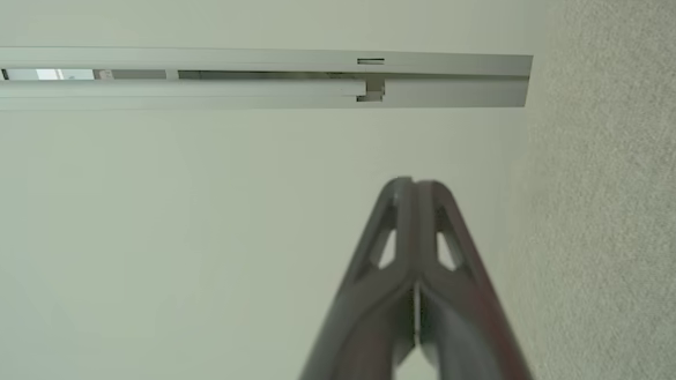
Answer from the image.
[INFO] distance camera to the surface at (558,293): 338 millimeters
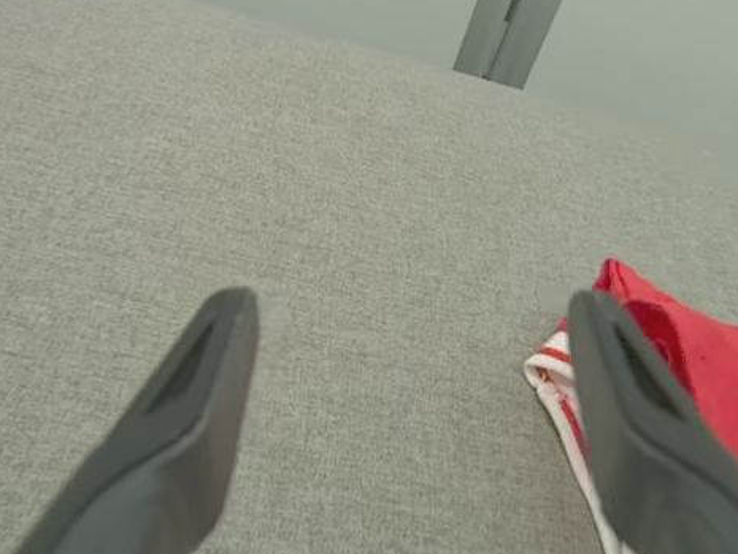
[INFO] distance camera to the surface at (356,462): 207 millimeters
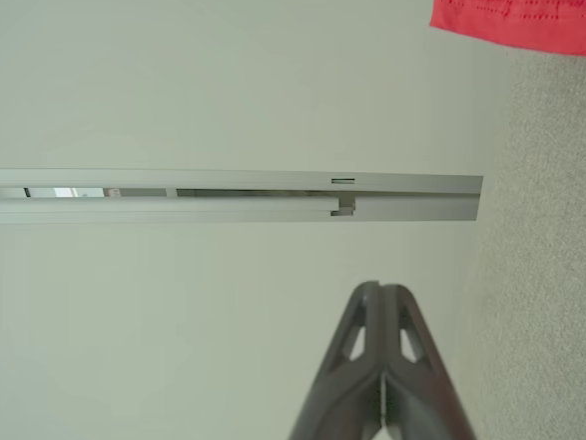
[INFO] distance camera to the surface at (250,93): 520 millimeters
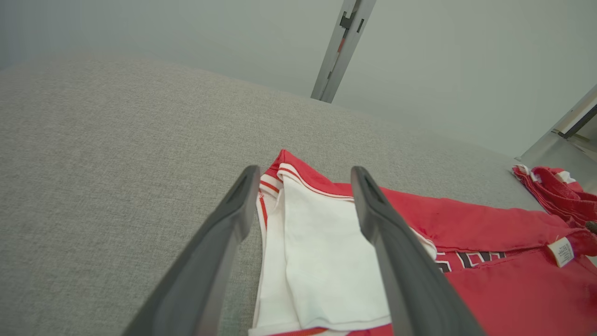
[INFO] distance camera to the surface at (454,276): 208 millimeters
